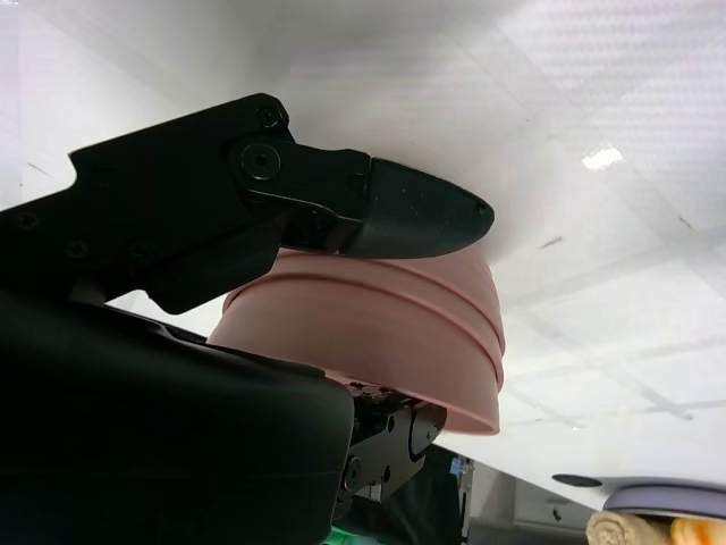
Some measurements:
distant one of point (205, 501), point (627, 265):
point (627, 265)
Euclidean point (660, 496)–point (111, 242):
0.560 metres
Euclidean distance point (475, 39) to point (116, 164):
0.121 metres
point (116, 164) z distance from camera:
0.076 metres
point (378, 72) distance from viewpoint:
0.164 metres
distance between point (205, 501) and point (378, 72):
0.149 metres
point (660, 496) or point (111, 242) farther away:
point (660, 496)
